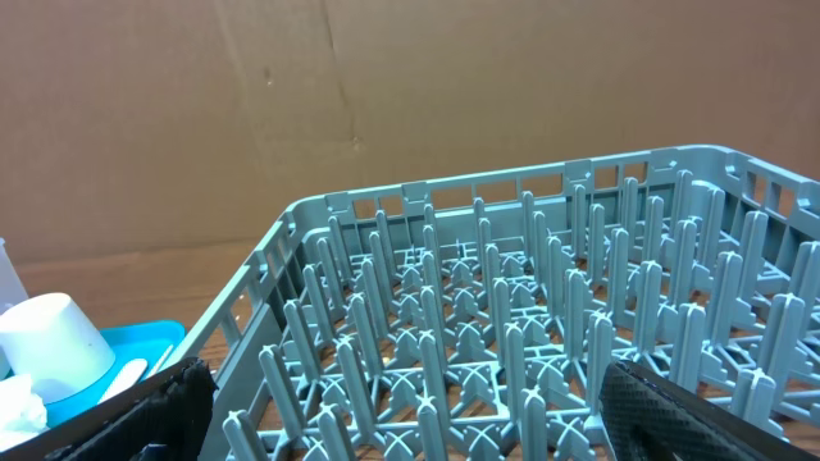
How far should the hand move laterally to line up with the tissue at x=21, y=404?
31.1 centimeters left

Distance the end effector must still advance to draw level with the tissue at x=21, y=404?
17.0 centimeters

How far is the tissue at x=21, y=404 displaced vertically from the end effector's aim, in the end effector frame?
19.5 centimeters down

